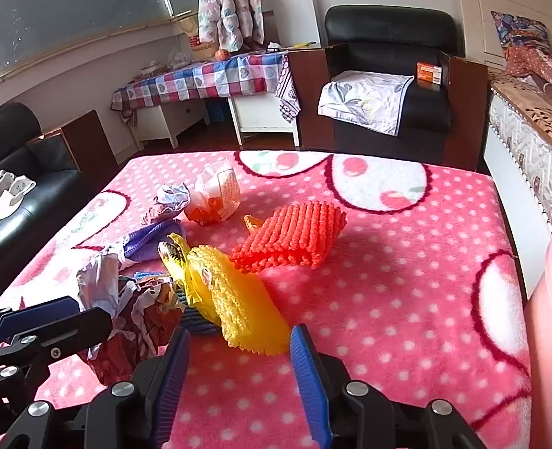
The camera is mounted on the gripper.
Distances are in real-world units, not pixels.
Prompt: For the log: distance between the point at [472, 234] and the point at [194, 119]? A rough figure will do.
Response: around 2.1 metres

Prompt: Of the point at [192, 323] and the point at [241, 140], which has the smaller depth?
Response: the point at [192, 323]

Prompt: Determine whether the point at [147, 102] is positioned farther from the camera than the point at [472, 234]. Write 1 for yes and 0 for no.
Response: 1

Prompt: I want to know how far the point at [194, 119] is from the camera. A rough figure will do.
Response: around 2.1 metres

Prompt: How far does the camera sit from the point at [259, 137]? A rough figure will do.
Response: around 1.8 metres

